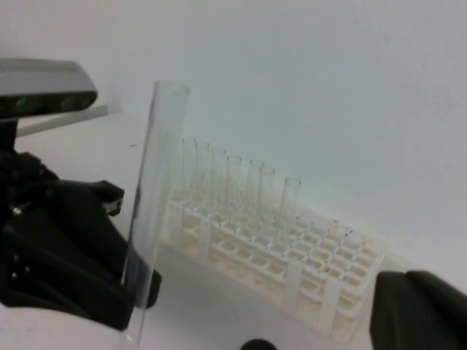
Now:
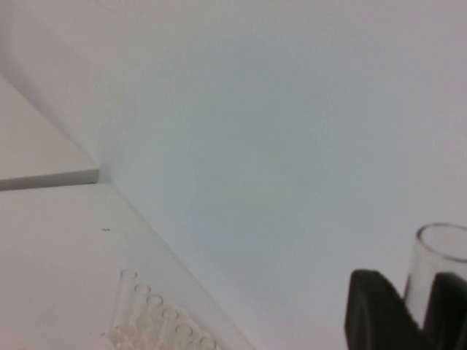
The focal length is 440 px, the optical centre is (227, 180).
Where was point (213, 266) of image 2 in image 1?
[239, 142]
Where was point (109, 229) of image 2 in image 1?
[136, 141]
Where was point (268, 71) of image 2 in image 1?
out of view
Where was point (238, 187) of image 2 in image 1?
[243, 57]
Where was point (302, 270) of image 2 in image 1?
[320, 107]
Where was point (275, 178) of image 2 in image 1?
[276, 32]
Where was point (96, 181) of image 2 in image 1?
[107, 114]
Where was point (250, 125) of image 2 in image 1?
out of view
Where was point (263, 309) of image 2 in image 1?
[293, 159]
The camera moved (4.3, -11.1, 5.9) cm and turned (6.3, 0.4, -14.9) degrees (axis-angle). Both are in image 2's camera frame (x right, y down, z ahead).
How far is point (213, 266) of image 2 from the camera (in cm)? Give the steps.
Match in image 1: (239, 142)
Lens distortion: small
Without the rotation = (239, 142) rotated by (-6.3, -0.4, 14.9) degrees = (239, 194)
Disparity in y = 194 - 266 = -72 px
Pixels from centre = 194 - 180 = 14 px
Depth = (focal length * move down - pixels from centre * move ahead) / disparity = (440 * (-11.1) - 14 * 5.9) / (-72) = (-4884 - 82.6) / (-72) = -4966.6 / (-72) = 69.0 cm
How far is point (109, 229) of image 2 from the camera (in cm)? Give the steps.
Match in image 1: (136, 141)
Lens distortion: small
Without the rotation = (136, 141) rotated by (-6.3, -0.4, 14.9) degrees = (140, 167)
Disparity in y = 167 - 229 = -62 px
Pixels from centre = 167 - 180 = -13 px
Depth = (focal length * move down - pixels from centre * move ahead) / disparity = (440 * (-11.1) - (-13) * 5.9) / (-62) = (-4884 - (-76.7)) / (-62) = -4807.3 / (-62) = 77.5 cm
